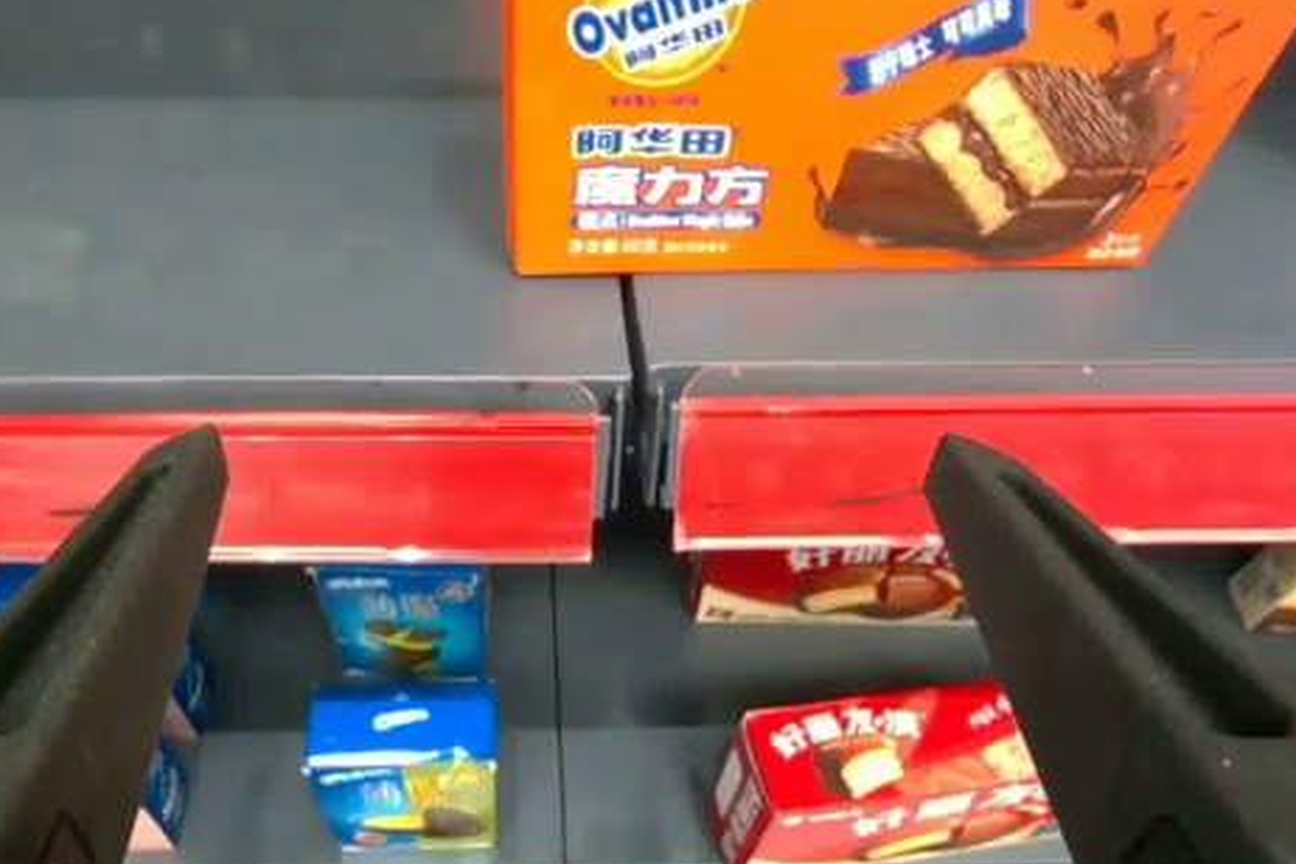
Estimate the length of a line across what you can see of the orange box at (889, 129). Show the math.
Real size ≈ 17.9 cm
Edge pixels: (506, 129), (1232, 129)
Size in pixels = 1232 - 506 = 726 px
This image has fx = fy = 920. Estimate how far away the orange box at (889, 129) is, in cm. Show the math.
Distance = focal length · real size / size in pixels = 920 · 17.9 / 726 = 22.7 cm
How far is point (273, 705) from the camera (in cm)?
60.7
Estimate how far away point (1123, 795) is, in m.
0.083
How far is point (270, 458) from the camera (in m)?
0.233
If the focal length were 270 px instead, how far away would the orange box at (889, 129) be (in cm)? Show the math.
Distance = focal length · real size / size in pixels = 270 · 17.9 / 726 = 6.7 cm
